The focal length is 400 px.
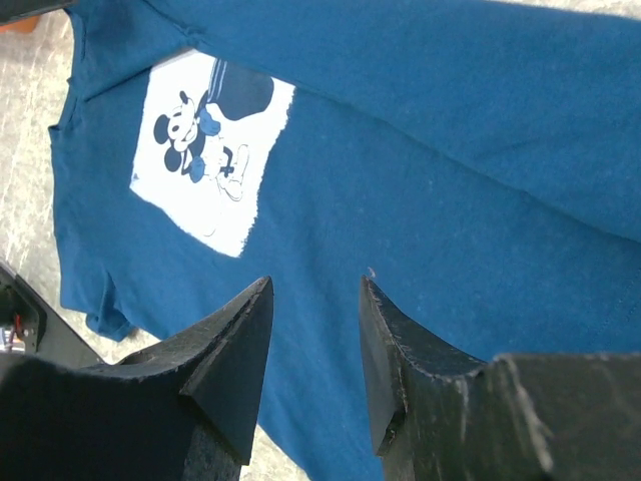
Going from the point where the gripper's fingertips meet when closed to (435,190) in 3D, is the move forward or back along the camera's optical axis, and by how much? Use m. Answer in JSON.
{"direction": "forward", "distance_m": 0.089}

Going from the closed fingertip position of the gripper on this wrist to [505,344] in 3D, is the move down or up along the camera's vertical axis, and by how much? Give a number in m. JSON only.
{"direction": "down", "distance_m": 0.041}

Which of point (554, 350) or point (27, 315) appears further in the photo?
point (27, 315)

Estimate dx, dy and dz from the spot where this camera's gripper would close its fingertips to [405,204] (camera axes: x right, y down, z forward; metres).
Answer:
(0.054, -0.040, 0.101)

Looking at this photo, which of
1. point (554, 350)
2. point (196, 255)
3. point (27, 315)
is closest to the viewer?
point (554, 350)

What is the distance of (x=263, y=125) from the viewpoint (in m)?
0.31

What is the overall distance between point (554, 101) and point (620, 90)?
0.03 meters

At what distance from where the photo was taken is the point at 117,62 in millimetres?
408

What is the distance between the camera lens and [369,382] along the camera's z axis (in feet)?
0.37

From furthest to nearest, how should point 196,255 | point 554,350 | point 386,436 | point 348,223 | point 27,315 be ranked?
point 27,315 → point 196,255 → point 348,223 → point 554,350 → point 386,436

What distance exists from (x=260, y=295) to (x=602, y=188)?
0.552 ft

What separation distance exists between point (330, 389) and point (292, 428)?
54 millimetres

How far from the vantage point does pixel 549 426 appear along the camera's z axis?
3.0 centimetres

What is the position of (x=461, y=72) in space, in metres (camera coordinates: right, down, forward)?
(0.075, -0.093, 0.220)

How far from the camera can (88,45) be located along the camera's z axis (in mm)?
441

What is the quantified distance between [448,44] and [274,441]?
1.036 ft

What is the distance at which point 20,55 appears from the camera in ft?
1.84

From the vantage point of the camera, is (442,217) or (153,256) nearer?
(442,217)

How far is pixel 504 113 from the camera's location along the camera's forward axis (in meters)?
0.21

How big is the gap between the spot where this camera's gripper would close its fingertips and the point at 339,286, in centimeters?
13.3

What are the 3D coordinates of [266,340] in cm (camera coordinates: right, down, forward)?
(-2.2, 3.6, 13.9)

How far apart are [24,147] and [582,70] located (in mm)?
692

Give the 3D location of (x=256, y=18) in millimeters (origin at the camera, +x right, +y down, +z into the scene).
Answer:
(-55, -169, 301)

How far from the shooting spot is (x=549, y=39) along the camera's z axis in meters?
0.20

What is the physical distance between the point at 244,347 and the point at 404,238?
0.17 m

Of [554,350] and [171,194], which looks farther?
[171,194]

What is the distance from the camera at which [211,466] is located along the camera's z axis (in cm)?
7.9
